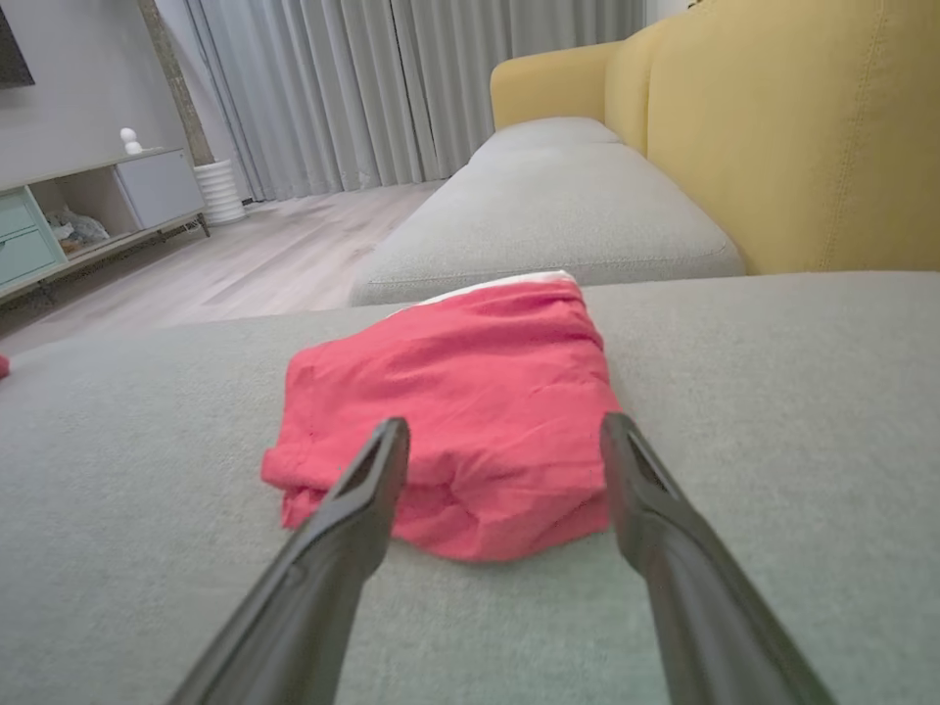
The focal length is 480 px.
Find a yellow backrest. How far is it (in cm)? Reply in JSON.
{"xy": [882, 133], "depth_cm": 46.3}
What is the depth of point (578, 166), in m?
1.075
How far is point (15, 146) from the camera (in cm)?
204.8
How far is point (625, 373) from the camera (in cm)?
30.1
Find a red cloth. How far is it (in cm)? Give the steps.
Location: (482, 363)
Edges: (269, 482), (613, 394)
Size in pixels = √((613 - 269)² + (482 - 394)²) = 355 px
True size ≈ 16.3 cm
Distance from the camera = focal length × true size / size in pixels = 480 × 16.3 / 355 = 22.0 cm
